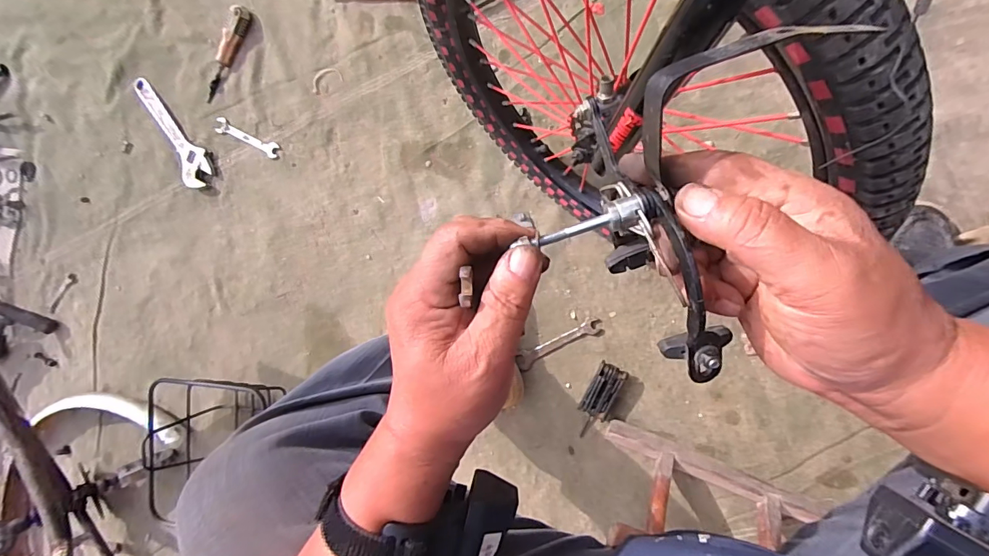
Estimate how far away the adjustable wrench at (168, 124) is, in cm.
86.7
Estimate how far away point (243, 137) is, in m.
0.841
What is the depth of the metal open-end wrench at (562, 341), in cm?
73.2
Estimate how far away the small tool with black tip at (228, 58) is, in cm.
83.3
